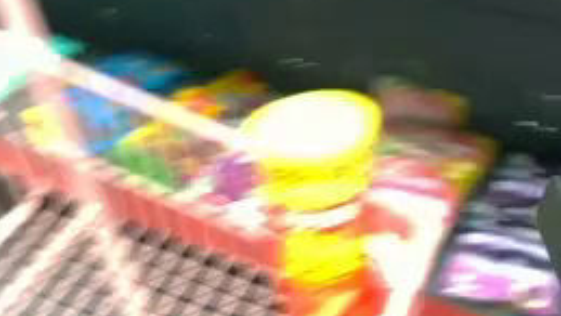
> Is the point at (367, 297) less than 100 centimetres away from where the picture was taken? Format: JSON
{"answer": true}
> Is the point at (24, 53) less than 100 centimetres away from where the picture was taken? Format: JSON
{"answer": true}
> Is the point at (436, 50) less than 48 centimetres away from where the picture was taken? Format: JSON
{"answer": false}
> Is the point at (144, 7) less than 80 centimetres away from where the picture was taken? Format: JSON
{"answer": false}
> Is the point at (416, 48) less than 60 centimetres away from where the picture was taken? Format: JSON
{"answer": false}
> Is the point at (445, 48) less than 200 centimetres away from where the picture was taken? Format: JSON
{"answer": true}
